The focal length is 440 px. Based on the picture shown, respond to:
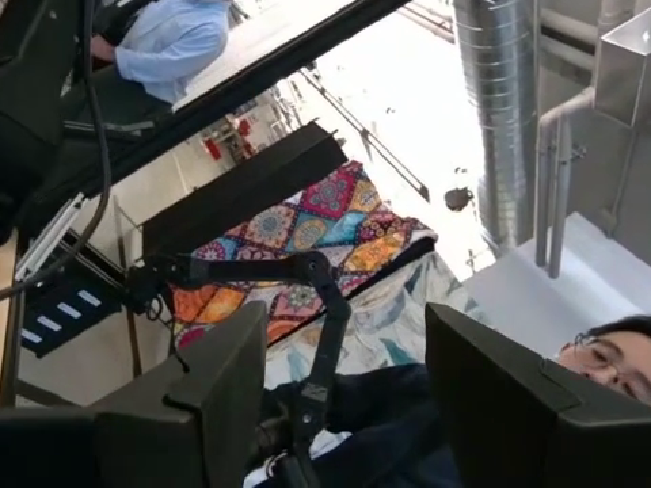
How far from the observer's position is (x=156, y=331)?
288.1cm

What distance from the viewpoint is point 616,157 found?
2.678 meters

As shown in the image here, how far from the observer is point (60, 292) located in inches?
29.35

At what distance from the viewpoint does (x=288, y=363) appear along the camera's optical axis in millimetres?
2182

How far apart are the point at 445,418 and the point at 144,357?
2.777 metres

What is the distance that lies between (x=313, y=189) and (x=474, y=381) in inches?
123.59

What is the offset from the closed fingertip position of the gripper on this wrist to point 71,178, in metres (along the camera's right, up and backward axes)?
(-0.397, 0.121, -0.550)

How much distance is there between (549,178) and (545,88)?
2.145ft

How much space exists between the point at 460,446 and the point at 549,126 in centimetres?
259.3

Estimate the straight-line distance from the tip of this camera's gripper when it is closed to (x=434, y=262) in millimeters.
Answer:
2329

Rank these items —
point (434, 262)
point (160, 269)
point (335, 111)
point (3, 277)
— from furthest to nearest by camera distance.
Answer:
point (335, 111)
point (434, 262)
point (160, 269)
point (3, 277)

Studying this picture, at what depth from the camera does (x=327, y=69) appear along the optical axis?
16.872 ft

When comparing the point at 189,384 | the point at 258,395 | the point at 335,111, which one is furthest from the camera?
the point at 335,111

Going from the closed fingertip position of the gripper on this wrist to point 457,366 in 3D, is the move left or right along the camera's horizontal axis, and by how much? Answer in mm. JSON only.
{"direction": "right", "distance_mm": 19}

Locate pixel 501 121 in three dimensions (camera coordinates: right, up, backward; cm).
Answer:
(115.0, 80.6, -291.7)

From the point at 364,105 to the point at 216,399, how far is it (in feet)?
16.615

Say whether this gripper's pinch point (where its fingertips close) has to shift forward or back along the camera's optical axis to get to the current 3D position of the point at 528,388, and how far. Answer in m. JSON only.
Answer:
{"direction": "back", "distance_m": 0.045}

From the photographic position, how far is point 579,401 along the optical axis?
0.201 feet

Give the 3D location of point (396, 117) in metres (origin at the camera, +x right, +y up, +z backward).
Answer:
(0.741, 1.328, -4.638)

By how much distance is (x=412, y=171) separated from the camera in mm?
4461

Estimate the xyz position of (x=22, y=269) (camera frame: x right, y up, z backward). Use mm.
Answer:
(-427, -35, -600)

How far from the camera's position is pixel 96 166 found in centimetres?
66.2

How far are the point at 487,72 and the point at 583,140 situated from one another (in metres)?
0.693

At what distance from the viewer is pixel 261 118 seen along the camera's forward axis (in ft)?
16.825

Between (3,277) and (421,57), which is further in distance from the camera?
(421,57)

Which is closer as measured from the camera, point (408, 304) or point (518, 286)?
point (408, 304)

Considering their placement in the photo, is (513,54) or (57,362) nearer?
(57,362)
